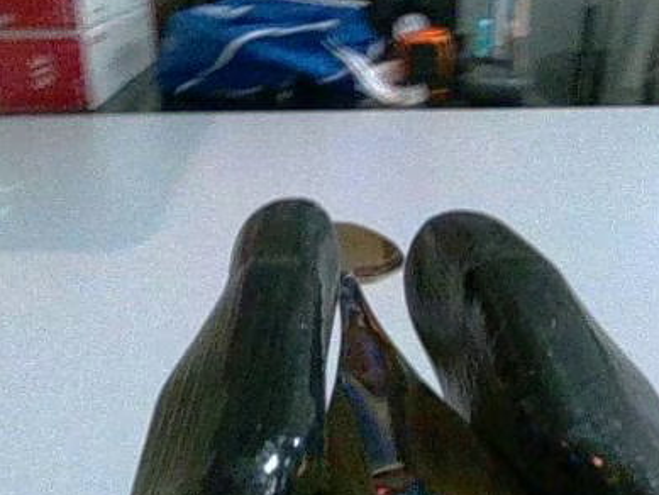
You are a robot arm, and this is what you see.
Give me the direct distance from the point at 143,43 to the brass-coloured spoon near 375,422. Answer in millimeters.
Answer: 1053 millimeters
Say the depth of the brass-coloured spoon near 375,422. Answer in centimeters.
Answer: 7.4 centimeters
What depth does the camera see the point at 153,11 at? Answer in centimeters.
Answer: 107.8 centimeters
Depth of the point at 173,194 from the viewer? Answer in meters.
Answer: 0.593 meters
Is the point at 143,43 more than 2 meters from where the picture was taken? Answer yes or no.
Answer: No
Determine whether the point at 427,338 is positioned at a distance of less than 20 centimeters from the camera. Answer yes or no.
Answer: Yes
